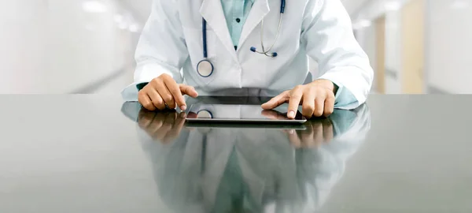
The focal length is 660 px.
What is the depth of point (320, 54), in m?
1.91
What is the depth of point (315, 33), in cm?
193.8
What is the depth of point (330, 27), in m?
1.92
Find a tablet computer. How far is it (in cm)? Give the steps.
Pixel: (239, 113)
Opposite edges: (187, 112), (305, 118)
Size in the image = sqrt((305 - 187)^2 + (118 - 112)^2) = 118 px
True size ≈ 24.0 cm
Distance = focal length * true size / size in the image = 660 * 24.0 / 118 = 134.2 cm
